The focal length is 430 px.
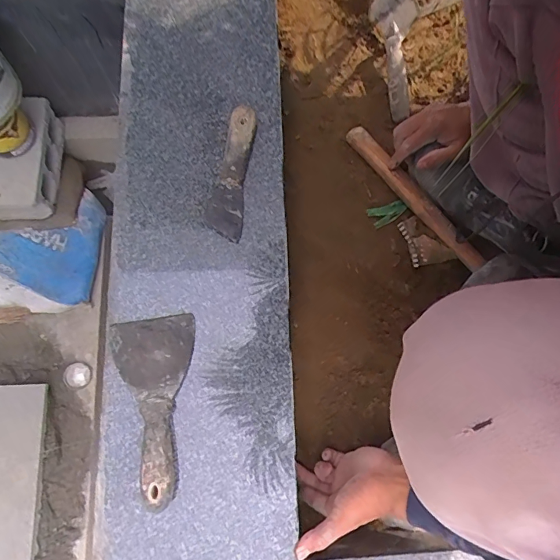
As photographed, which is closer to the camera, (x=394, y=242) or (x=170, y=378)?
(x=170, y=378)

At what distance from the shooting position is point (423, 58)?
706mm

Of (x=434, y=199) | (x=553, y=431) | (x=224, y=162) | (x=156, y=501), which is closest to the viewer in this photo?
(x=553, y=431)

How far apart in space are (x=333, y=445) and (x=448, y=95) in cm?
55.9

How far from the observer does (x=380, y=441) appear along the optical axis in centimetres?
55.2

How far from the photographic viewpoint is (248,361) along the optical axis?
19.45 inches

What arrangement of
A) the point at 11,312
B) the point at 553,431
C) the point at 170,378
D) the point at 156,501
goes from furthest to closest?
the point at 11,312 → the point at 170,378 → the point at 156,501 → the point at 553,431

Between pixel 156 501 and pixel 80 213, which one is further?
pixel 80 213

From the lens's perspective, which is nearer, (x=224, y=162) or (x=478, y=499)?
(x=478, y=499)

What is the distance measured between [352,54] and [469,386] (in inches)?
27.01

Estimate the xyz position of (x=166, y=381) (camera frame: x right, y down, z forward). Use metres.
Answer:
(-0.126, 0.113, 0.478)

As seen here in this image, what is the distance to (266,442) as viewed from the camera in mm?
475

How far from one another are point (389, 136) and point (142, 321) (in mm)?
470

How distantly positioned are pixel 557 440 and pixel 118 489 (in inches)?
17.31

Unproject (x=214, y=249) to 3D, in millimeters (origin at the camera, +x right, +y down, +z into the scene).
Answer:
(-80, -37, 522)

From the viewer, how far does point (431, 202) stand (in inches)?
24.16

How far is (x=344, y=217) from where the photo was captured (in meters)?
0.642

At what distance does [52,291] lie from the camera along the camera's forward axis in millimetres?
1515

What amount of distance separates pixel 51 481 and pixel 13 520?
0.473ft

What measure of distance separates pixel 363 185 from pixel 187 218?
28.0cm

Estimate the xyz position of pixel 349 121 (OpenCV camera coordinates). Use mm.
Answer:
(111, -254, 683)

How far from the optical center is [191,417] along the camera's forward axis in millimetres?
478

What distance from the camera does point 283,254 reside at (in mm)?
523
